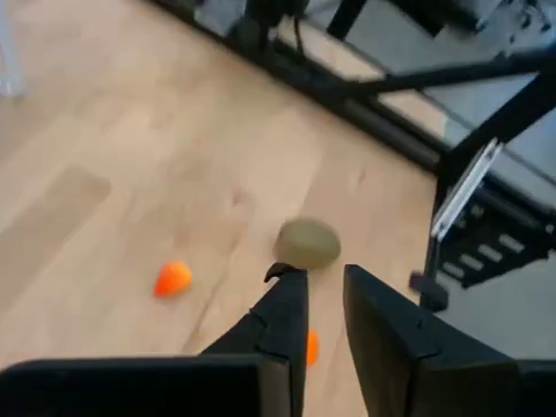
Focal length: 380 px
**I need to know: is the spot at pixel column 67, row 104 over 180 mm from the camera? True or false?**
True.

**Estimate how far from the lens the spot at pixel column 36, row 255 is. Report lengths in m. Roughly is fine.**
It's roughly 0.33 m from the lens.

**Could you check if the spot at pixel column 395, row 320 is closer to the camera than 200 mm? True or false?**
True.

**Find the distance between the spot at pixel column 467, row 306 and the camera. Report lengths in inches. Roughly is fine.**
Its depth is about 65 in.

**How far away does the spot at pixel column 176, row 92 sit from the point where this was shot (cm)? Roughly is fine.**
Depth: 48 cm.

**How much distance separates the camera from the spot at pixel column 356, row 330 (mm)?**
Estimated at 89 mm.

